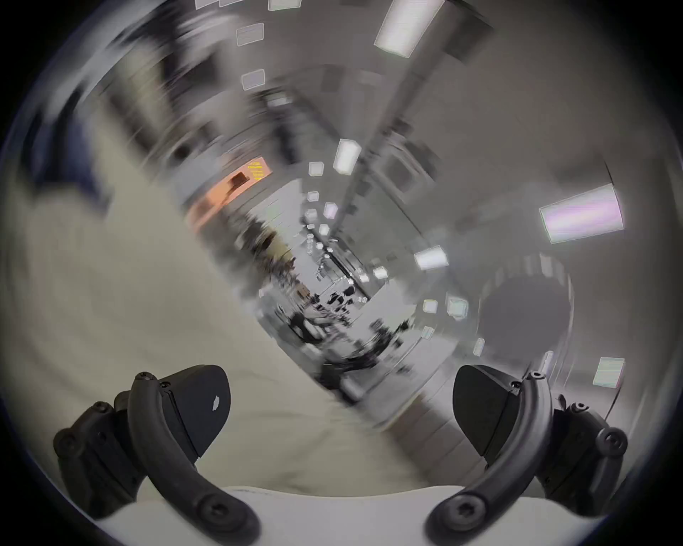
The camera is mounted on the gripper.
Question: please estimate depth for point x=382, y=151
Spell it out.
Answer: three hundred twenty-four centimetres

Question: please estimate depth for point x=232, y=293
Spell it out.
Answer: ninety-four centimetres

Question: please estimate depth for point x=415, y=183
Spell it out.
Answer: three hundred twenty-one centimetres

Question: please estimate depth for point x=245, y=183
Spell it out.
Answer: six hundred eighty-nine centimetres

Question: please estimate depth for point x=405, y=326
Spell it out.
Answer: two hundred eighty-two centimetres

